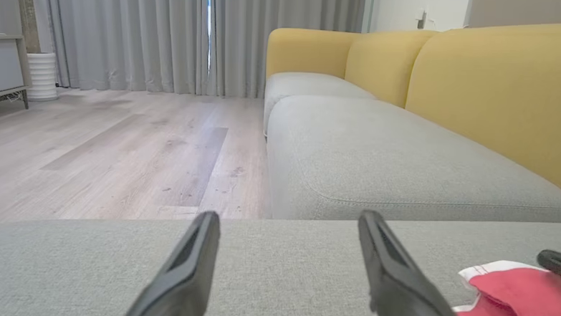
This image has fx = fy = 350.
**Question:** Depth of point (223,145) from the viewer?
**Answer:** About 197.8 centimeters

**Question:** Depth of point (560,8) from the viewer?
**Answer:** About 118.7 centimeters

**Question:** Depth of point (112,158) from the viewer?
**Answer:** About 165.4 centimeters

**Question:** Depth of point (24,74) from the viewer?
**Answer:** About 245.8 centimeters

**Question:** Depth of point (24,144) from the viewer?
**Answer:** About 179.0 centimeters

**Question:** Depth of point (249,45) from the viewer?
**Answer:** About 349.4 centimeters

